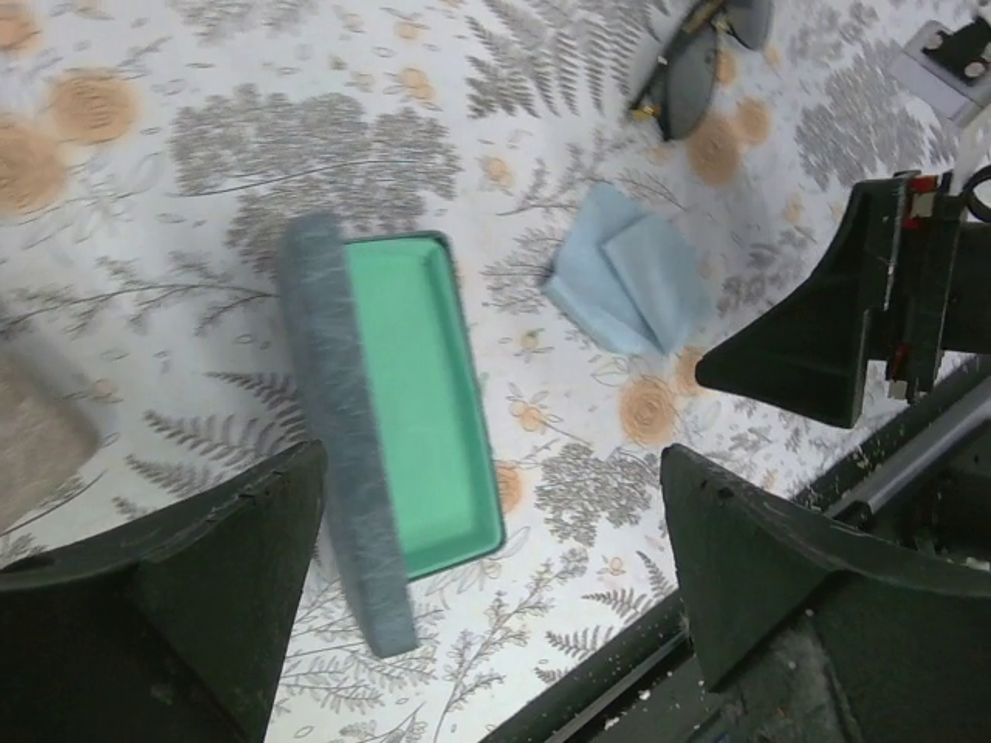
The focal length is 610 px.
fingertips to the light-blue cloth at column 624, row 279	22.4cm
